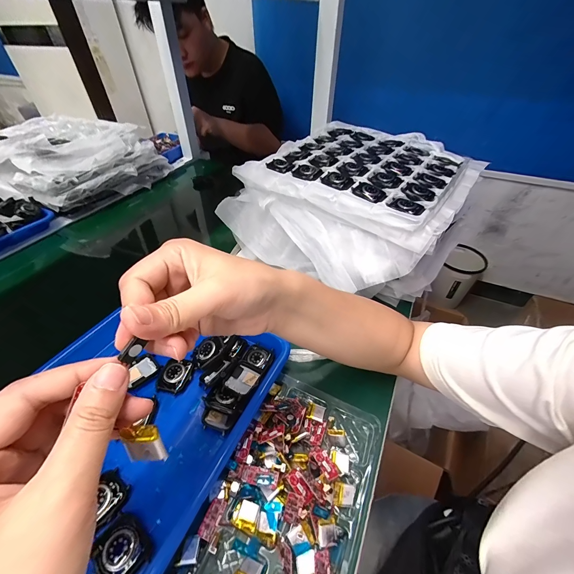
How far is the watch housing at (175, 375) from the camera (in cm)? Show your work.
Edge pixels: (184, 360), (175, 394)
Real span ≈ 4.3 cm
Span in the image = √((184 - 175)² + (394 - 360)²) = 35 px
Focal length ≈ 280 px
Distance from the camera = focal length · real span / span in the image = 280 · 4.3 / 35 = 34.4 cm
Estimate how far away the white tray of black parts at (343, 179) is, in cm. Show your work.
Edge pixels: (236, 167), (428, 241)
Real span ≈ 34.9 cm
Span in the image = √((428 - 236)² + (241 - 167)²) = 206 px
Distance from the camera = focal length · real span / span in the image = 280 · 34.9 / 206 = 47.4 cm
